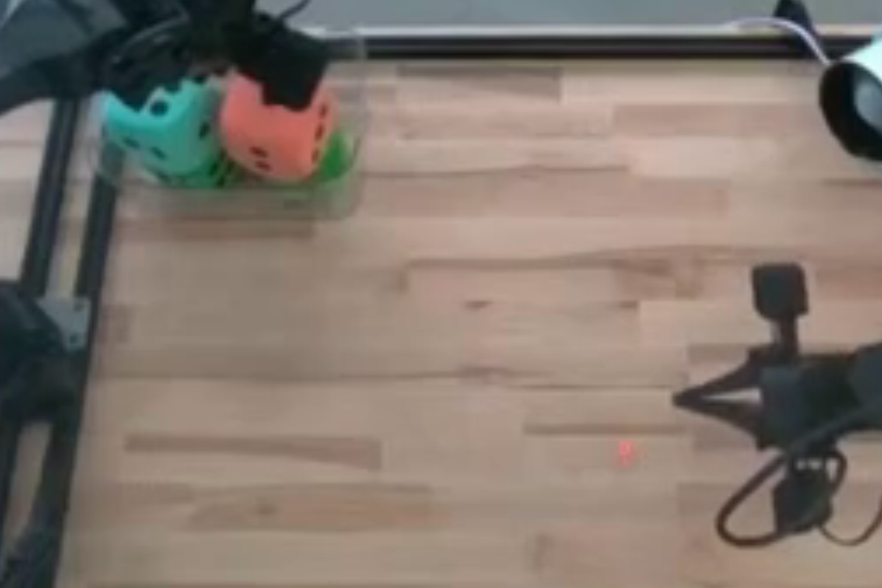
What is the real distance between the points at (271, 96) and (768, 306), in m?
0.430
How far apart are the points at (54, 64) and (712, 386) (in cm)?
50.4
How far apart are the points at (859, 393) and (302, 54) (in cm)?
49.5
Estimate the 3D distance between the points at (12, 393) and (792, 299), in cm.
64.2
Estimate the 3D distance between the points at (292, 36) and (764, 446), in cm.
48.4
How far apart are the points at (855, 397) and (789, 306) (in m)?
0.075
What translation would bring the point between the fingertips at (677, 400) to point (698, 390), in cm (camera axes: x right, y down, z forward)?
1.3, -1.1, -1.6
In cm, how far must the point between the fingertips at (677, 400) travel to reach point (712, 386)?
3.4
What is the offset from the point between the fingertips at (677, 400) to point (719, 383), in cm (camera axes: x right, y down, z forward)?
2.6, -1.7, -2.6
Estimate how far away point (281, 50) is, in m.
0.901
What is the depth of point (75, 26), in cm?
73.1
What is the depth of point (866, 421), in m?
0.744
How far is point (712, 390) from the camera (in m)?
0.812
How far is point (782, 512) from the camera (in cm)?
76.5
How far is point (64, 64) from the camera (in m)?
0.723
